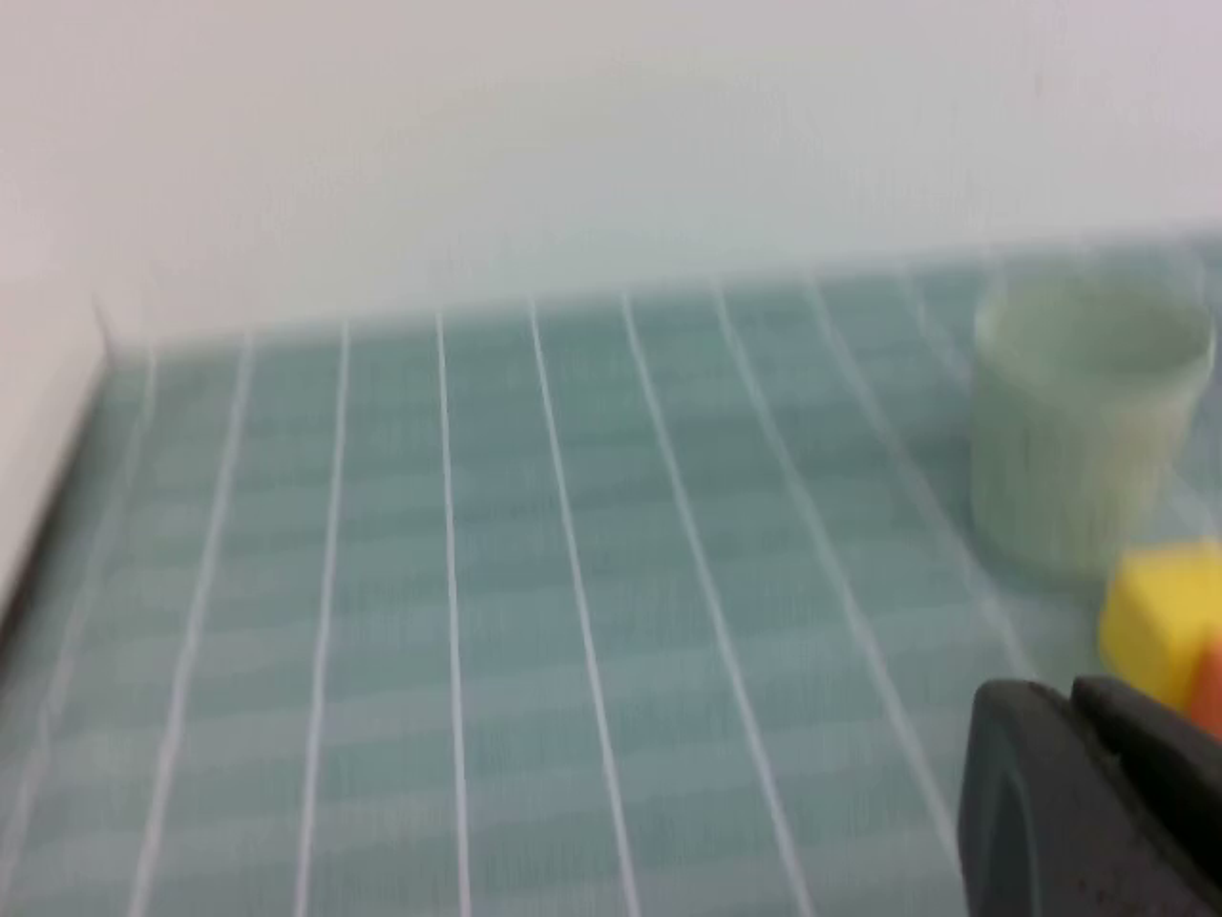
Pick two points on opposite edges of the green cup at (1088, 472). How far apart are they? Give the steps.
Actual size ≈ 11.1 cm
Endpoints: (1084, 576), (1097, 282)
Size in pixels = sqrt((1097 - 1084)^2 + (576 - 282)^2) = 294 px
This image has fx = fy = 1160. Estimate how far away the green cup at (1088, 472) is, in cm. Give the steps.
Depth = focal length * actual size / size in pixels = 1160 * 11.1 / 294 = 43.8 cm
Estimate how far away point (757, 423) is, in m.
0.548
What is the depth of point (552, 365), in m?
0.599
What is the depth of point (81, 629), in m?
0.459
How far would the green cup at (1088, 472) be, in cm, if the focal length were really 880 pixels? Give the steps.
Depth = focal length * actual size / size in pixels = 880 * 11.1 / 294 = 33.2 cm
